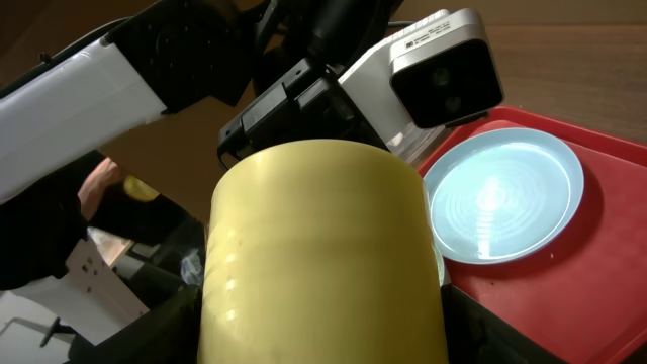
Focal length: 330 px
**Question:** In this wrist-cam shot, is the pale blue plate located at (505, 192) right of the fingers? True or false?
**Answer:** True

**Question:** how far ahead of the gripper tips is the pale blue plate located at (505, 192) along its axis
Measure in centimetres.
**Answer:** 27.4 cm or so.

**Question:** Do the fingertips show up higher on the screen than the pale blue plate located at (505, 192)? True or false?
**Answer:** False.

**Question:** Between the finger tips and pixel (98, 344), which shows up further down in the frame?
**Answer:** Pixel (98, 344) is further down in the frame.

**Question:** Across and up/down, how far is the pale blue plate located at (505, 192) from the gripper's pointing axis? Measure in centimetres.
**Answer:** The gripper should go 21.7 cm to the right and 10.1 cm down.

